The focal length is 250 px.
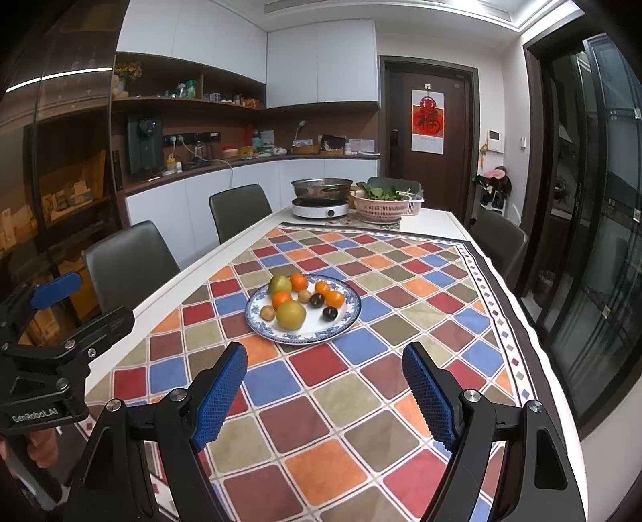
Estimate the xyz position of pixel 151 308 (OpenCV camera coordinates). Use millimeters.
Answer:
(-396, 71, 461)

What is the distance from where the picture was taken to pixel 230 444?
0.743 ft

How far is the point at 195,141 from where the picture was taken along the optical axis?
146.6cm

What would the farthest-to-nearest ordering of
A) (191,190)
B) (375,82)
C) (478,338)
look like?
(375,82) → (191,190) → (478,338)

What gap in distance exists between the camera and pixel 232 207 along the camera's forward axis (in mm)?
1037

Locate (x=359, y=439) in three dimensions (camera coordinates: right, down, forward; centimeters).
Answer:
(4.0, 18.7, 24.0)

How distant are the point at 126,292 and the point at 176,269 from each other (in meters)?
0.255

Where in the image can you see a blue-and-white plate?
(349, 317)

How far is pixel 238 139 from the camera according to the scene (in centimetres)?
200.5

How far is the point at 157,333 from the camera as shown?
39.1 centimetres

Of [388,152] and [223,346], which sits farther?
[388,152]

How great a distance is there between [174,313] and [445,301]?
57.2 centimetres

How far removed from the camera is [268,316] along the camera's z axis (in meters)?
0.425

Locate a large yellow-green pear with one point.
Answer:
(290,315)

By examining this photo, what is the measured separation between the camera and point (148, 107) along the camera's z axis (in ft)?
3.034

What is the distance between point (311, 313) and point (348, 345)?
10.3cm

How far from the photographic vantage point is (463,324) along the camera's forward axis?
1.345 ft

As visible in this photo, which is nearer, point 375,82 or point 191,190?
point 191,190

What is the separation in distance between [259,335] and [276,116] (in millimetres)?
2433
